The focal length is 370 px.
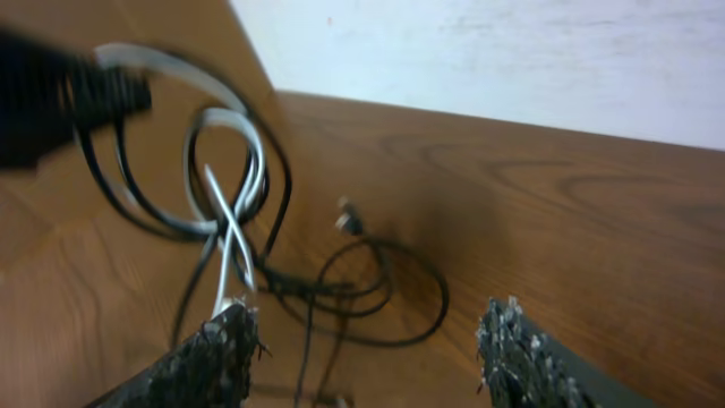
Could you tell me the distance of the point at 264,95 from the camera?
100.2cm

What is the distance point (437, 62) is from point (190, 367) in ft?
1.907

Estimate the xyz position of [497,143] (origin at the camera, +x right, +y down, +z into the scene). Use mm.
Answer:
(196, -83, 519)

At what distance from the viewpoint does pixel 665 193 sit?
1.214 feet

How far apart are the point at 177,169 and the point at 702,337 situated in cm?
87.8

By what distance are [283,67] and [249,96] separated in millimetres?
139

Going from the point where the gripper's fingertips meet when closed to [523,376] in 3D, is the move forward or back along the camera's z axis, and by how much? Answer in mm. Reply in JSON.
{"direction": "back", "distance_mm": 18}

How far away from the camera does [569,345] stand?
0.973ft

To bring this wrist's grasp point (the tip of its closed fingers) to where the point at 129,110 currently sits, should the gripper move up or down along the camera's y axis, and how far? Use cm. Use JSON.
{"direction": "up", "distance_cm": 8.2}

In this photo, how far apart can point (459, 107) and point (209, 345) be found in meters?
0.587

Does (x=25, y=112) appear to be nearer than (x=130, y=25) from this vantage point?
Yes

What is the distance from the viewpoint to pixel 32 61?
0.168 meters

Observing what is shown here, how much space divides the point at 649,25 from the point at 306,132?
55.3 centimetres

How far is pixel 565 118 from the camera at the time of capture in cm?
48.4

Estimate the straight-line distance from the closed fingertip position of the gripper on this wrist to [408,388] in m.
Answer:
0.255

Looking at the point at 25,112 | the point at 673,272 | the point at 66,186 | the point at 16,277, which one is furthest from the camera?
the point at 66,186

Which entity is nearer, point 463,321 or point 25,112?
point 25,112

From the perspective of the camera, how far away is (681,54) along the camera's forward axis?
36.0cm

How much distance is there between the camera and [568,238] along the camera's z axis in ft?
1.211

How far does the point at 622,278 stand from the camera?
12.67 inches

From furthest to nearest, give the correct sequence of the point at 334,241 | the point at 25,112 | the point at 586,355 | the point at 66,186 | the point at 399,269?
1. the point at 66,186
2. the point at 334,241
3. the point at 399,269
4. the point at 586,355
5. the point at 25,112

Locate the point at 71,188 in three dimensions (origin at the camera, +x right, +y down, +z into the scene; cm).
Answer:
(-60.8, -2.8, 77.1)

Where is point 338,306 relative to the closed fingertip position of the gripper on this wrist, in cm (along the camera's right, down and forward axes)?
(-2.3, 8.0, 30.7)

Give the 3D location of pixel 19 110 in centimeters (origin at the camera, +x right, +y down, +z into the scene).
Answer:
(-15.4, -4.1, 16.6)

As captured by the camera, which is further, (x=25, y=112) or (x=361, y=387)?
(x=361, y=387)

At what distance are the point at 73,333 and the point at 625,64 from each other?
0.784 m

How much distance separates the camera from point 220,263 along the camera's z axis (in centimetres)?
52.4
